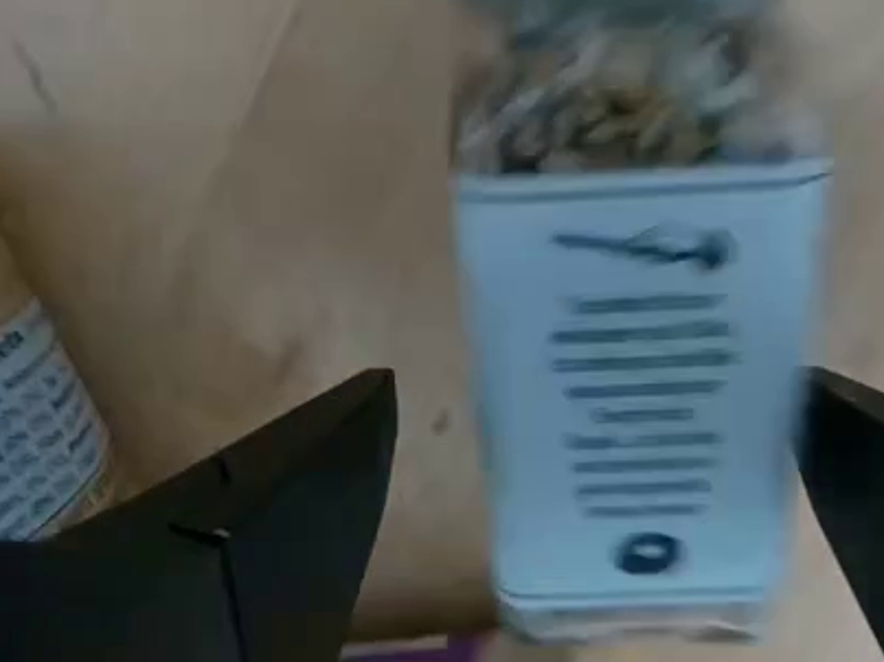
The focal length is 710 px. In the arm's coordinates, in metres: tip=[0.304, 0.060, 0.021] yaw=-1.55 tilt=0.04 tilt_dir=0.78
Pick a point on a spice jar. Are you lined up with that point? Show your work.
Spice jar: at (661, 380)
Spot straight below the gripper: (588, 394)
Offset right in the image ≈ 0.006 m
Offset up in the image ≈ 0.014 m
Image right, in the arm's axes = (cos(yaw), sin(yaw)) = (cos(-1.55), sin(-1.55)) = (0.021, -1.000)
Image up, in the arm's axes = (-sin(yaw), cos(yaw)) = (1.000, 0.021)
Move = offset right × image right + offset up × image up = 0.006 × (0.021, -1.000) + 0.014 × (1.000, 0.021) = (0.014, -0.006) m
New position = tip + move = (0.304, 0.060) + (0.014, -0.006) = (0.318, 0.054) m
Distance to move = √(0.014² + (-0.006)²) = 0.015 m
Lined up (within 0.02 m)? 0.015 < 0.02, so yes
